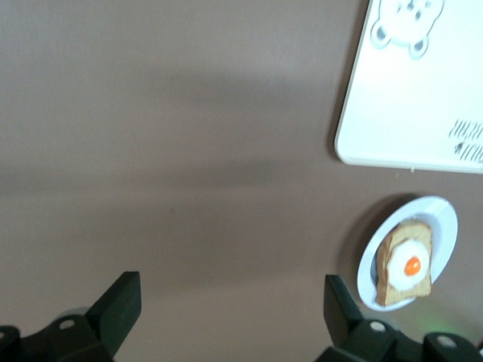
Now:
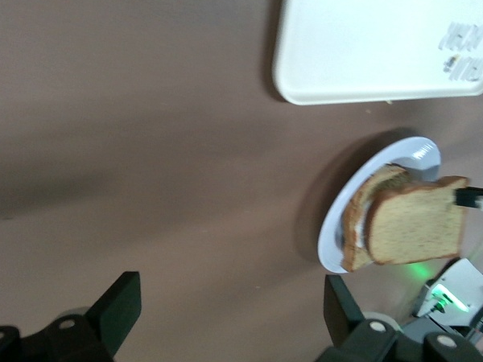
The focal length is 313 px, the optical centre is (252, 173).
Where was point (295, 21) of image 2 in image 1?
[349, 112]
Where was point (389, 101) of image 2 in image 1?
[412, 170]
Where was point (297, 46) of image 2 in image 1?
[349, 127]
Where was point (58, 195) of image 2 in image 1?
[199, 202]
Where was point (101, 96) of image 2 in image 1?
[237, 145]
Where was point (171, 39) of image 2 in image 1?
[279, 117]
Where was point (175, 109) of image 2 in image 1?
[274, 158]
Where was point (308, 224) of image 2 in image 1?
[348, 260]
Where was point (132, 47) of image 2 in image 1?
[259, 120]
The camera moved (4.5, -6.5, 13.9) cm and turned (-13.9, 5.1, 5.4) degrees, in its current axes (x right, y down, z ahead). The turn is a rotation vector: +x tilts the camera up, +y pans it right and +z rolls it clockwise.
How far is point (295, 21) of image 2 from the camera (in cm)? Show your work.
In image 1: (349, 112)
Lens distortion: small
Corrected for the turn = (349, 112) rotated by (13.9, -5.1, -5.4) degrees = (316, 22)
Disparity in x = 316 − 295 = 21 px
Pixels from centre = 316 − 252 = 64 px
Depth = (focal length × move right − pixels from centre × move ahead) ÷ disparity = (313 × 4.5 − 64 × 13.9) ÷ 21 = (1408.5 − 889.6) ÷ 21 = 518.9 ÷ 21 = 24.7 cm
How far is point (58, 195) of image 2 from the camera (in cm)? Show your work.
In image 1: (199, 202)
Lens distortion: small
Corrected for the turn = (199, 202) rotated by (13.9, -5.1, -5.4) degrees = (169, 132)
Disparity in x = 169 − 58 = 111 px
Pixels from centre = 169 − 252 = -83 px
Depth = (focal length × move right − pixels from centre × move ahead) ÷ disparity = (313 × 4.5 − (-83) × 13.9) ÷ 111 = (1408.5 − (-1153.7)) ÷ 111 = 2562.2 ÷ 111 = 23.1 cm
